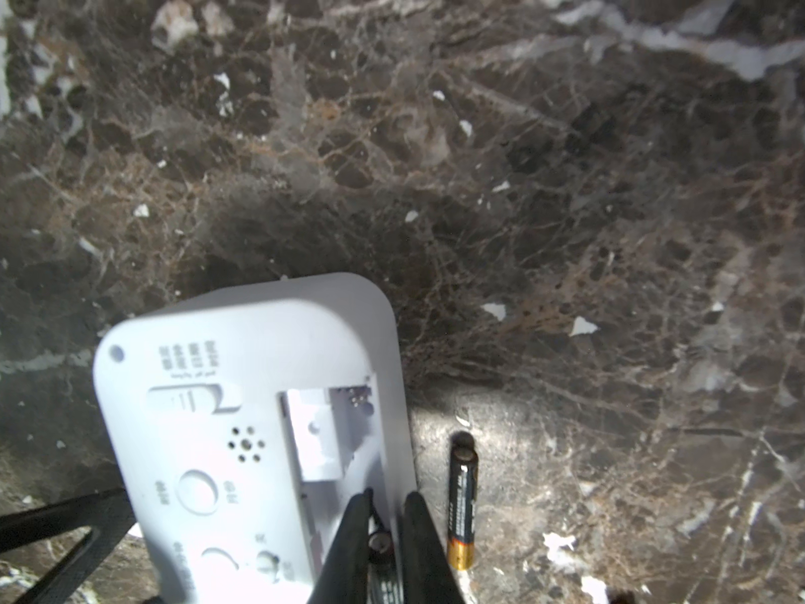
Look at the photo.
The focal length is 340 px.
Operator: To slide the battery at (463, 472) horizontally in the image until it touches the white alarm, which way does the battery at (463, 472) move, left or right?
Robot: left
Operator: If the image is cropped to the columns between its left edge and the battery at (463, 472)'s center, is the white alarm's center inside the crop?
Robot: yes
